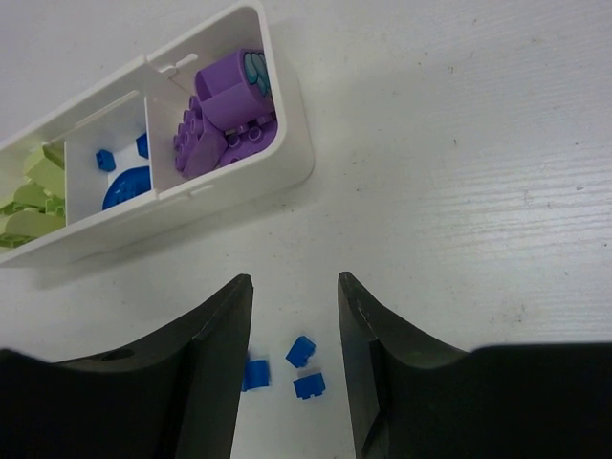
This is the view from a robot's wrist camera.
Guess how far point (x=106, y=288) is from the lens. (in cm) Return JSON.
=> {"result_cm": 30.5}
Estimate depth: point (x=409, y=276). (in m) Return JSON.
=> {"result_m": 0.207}
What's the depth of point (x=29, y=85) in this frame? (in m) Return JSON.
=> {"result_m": 0.402}
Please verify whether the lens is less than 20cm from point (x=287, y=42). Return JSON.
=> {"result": false}
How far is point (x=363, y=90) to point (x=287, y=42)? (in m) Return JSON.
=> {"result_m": 0.074}
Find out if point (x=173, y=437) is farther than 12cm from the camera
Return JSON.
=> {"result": false}
